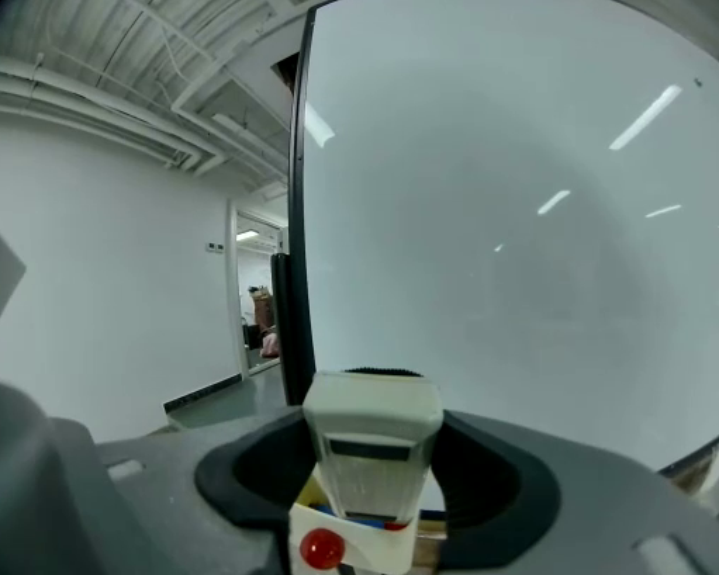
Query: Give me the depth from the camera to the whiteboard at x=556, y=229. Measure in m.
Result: 0.140
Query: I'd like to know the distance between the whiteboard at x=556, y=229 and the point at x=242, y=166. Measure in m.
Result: 2.944
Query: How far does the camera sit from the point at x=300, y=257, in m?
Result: 0.229
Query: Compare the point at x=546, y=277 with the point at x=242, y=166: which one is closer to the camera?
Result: point at x=546, y=277
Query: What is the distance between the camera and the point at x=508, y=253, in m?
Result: 0.156
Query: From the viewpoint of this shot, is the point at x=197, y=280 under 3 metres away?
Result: Yes.
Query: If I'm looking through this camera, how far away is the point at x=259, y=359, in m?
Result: 2.955
